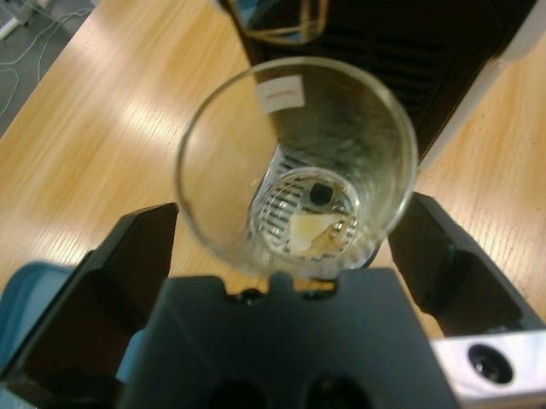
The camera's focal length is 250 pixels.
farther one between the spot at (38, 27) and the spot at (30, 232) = spot at (38, 27)
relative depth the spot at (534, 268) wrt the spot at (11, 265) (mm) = -75
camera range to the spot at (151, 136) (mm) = 228
